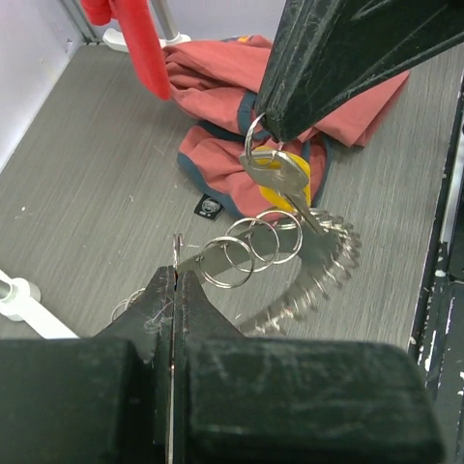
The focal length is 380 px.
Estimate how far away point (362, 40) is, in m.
0.112
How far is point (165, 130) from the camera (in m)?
0.619
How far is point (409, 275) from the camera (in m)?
0.406
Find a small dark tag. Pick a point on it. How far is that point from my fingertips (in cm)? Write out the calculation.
Where the fingertips would meet: at (172, 276), depth ≈ 14.9 cm
Small dark tag: at (209, 208), depth ≈ 52.5 cm
Forward = object depth − fingertip depth = 52.5 − 14.9 = 37.6 cm
Right of the fingertips ≈ 4.5 cm
Down from the fingertips ≈ -5.2 cm
Straight-line distance = √(forward² + right² + down²) = √(37.6² + 4.5² + (-5.2)²) = 38.2 cm
